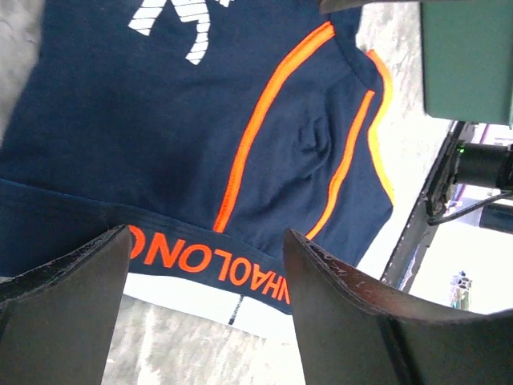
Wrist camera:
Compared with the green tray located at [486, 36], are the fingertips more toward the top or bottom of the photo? bottom
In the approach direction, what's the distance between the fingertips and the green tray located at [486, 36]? approximately 23.3 cm
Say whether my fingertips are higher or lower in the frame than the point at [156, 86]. lower
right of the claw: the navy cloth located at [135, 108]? no
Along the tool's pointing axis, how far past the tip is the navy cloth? approximately 3.8 cm
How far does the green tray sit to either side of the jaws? 24.9 cm to the right
